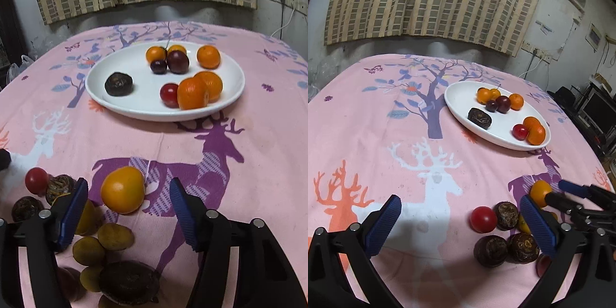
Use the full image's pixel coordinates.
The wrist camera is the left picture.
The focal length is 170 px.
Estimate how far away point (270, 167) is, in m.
0.133
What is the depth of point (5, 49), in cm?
108.5
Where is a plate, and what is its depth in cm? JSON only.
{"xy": [136, 104], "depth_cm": 23.3}
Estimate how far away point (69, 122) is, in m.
0.243
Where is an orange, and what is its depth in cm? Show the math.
Position in the image: (123, 189)
Endpoints: (100, 190), (145, 190)
Apparent size = 145 - 100 = 45 px
Real size ≈ 3.7 cm
Depth = focal length * real size / apparent size = 170 * 3.7 / 45 = 14.0 cm
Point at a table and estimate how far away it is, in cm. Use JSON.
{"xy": [265, 170], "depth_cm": 13.3}
